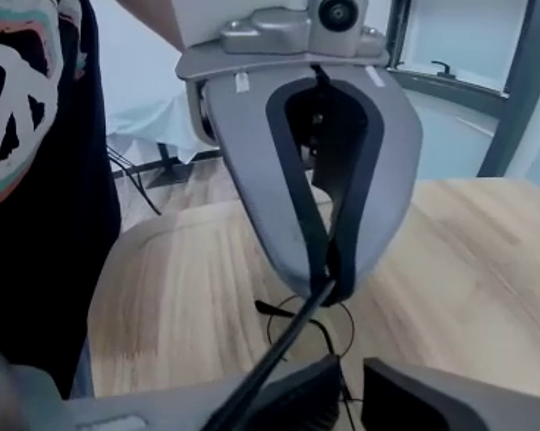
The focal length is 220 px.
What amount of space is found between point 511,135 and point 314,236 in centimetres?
96.2

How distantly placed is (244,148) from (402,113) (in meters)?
0.084

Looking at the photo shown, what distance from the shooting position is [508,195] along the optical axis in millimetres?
244

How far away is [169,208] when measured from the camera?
1707 mm

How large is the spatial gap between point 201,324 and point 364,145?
145 mm

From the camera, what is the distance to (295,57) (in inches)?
4.74

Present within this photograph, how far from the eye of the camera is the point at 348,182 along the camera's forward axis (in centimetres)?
9.2

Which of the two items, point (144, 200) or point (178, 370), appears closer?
point (178, 370)

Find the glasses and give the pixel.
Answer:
(322, 321)

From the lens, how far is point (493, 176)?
57.5cm

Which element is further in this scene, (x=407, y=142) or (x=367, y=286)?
(x=367, y=286)

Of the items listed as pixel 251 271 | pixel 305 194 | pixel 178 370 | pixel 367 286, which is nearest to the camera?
pixel 305 194

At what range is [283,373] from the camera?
0.063 meters

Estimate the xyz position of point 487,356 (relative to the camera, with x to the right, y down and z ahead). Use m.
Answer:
(0.137, 0.093, 0.080)

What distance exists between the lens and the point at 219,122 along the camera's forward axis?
0.114 meters

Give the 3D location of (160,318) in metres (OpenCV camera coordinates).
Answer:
(-0.081, 0.069, 0.149)

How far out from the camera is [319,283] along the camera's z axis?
8.1cm

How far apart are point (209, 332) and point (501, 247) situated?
29.5cm
